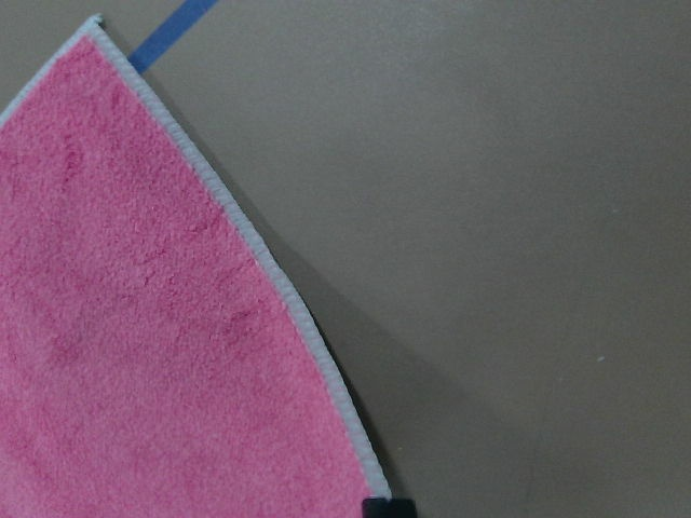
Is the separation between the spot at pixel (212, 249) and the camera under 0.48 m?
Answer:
yes
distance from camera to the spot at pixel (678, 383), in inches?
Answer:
The depth is 6.6 in.
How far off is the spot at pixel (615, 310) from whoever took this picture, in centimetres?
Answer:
It's roughly 17.1 cm from the lens.
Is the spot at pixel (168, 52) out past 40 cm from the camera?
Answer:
no
